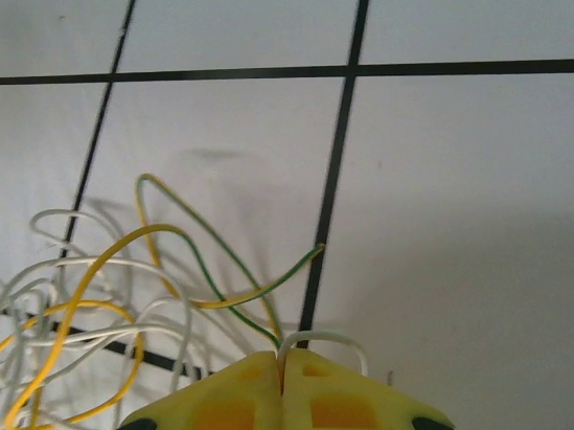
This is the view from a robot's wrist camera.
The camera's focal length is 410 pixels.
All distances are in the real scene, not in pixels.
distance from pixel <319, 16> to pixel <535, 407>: 127 millimeters
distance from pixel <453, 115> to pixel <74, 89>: 151 millimeters
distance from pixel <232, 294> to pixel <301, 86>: 70 millimeters
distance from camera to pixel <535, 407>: 94 millimeters
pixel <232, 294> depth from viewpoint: 127 millimeters
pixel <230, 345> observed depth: 123 millimeters
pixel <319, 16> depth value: 139 millimeters
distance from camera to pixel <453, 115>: 116 millimeters
